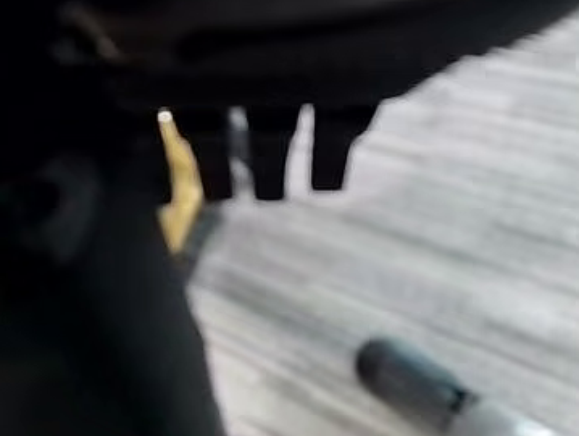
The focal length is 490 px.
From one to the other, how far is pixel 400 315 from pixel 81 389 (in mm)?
505

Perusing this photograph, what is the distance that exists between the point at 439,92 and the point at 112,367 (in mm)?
584

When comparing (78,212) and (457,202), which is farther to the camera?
(457,202)

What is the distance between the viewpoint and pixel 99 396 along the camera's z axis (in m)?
0.074

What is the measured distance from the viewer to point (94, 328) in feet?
0.230

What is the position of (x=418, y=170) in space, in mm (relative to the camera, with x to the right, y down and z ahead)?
(152, -57, 578)

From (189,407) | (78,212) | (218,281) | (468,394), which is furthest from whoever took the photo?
(218,281)

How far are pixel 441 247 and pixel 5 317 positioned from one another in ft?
1.739

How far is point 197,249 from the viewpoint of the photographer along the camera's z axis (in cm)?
64.5

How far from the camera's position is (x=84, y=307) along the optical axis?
68mm

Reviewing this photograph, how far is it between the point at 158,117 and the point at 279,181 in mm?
56

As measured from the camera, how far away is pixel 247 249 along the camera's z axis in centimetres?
62.3

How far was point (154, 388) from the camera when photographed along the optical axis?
8.1cm

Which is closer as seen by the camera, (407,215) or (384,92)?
(384,92)

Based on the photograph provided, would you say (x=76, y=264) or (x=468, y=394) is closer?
(x=76, y=264)

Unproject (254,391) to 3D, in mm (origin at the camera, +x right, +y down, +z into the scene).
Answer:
(-42, 204, 579)

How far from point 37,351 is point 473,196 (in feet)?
1.784

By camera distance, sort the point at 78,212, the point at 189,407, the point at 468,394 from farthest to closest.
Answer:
the point at 468,394 > the point at 189,407 > the point at 78,212

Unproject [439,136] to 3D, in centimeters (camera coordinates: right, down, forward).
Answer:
(17.8, -9.7, 57.9)

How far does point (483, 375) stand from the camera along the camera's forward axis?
51.1 centimetres

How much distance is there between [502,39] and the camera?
0.062 metres

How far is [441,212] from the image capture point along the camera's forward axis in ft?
1.835

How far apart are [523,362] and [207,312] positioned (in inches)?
14.16
